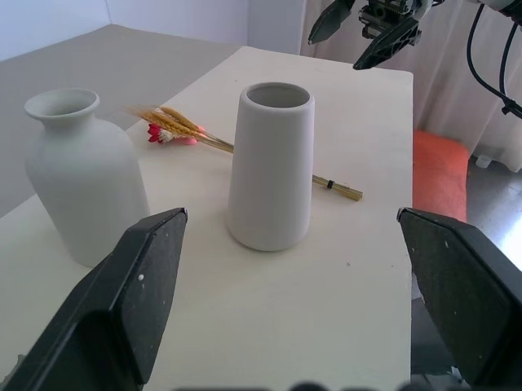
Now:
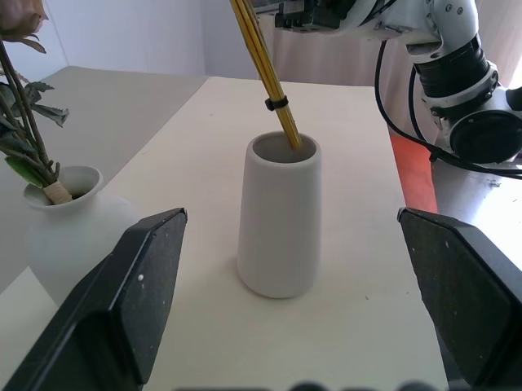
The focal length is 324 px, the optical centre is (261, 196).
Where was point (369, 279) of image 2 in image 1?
[357, 249]
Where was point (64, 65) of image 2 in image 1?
[106, 23]
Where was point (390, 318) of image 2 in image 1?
[369, 287]
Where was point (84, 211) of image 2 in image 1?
[79, 131]
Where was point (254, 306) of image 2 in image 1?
[237, 256]
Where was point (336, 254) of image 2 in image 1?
[329, 222]
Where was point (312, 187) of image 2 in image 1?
[303, 140]
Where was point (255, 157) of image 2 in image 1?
[247, 101]
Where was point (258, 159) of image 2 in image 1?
[250, 102]
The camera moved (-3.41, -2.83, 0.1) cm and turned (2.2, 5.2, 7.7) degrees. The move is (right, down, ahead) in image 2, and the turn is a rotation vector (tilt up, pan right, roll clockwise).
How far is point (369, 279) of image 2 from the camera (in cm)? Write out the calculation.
In image 1: (357, 249)
Lens distortion: small
Corrected for the turn = (357, 249) rotated by (-2.2, -5.2, -7.7) degrees = (333, 249)
Parallax in x = 333 - 369 = -36 px
Pixels from centre = 333 - 261 = 72 px
Depth = (focal length × move right - pixels from centre × move ahead) / parallax = (324 × (-3.41) - 72 × 0.1) / (-36) = (-1104.84 - 7.2) / (-36) = -1112.04 / (-36) = 30.9 cm
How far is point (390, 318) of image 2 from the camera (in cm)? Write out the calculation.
In image 1: (369, 287)
Lens distortion: small
Corrected for the turn = (369, 287) rotated by (-2.2, -5.2, -7.7) degrees = (350, 285)
Parallax in x = 350 - 390 = -40 px
Pixels from centre = 350 - 261 = 89 px
Depth = (focal length × move right - pixels from centre × move ahead) / parallax = (324 × (-3.41) - 89 × 0.1) / (-40) = (-1104.84 - 8.9) / (-40) = -1113.74 / (-40) = 27.8 cm
